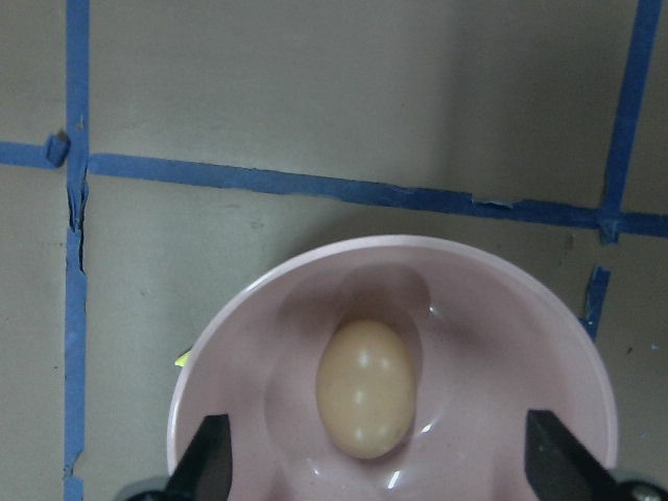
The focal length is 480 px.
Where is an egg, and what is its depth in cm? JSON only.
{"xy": [365, 380], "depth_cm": 19.4}
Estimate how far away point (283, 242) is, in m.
0.22
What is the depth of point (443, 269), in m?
0.17
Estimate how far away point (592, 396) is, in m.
0.16
